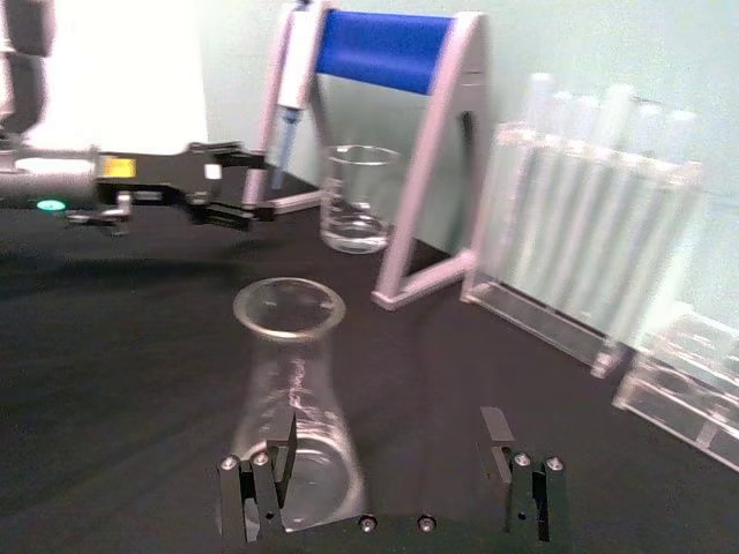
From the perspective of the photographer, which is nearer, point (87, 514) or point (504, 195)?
point (87, 514)

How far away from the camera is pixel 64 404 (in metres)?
0.328

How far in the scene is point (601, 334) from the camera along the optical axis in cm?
46.0

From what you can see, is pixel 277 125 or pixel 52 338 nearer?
pixel 52 338

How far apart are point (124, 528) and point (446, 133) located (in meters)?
0.382

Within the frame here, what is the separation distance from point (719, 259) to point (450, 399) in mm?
250

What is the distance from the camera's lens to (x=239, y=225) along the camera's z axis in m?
0.403

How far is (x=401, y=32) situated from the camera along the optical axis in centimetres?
44.0

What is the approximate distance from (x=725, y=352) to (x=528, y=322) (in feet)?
0.526

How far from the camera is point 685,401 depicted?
0.362 metres

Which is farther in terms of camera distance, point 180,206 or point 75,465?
point 180,206

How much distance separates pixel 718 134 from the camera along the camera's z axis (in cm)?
34.8

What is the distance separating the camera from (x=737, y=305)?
1.213 feet

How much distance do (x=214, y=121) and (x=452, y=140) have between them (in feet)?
2.257

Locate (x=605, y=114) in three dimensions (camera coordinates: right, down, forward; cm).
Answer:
(18.8, -12.8, 35.5)

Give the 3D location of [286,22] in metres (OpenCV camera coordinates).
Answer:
(-0.095, -0.303, 0.536)

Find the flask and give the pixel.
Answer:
(290, 394)

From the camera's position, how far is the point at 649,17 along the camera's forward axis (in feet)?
1.185
